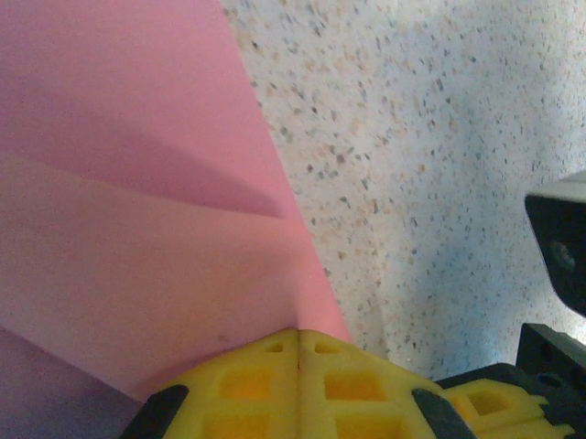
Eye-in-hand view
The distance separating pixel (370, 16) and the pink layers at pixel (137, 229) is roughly 9 centimetres.
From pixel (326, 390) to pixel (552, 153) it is 21 centimetres.
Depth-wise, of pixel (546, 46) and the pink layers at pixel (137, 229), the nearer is the pink layers at pixel (137, 229).
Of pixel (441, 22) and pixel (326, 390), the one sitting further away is pixel (441, 22).
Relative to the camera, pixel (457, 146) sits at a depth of 14 centimetres.
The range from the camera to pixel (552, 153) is 21 centimetres.
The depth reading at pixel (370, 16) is 11 centimetres.
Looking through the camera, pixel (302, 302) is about 9 centimetres away.
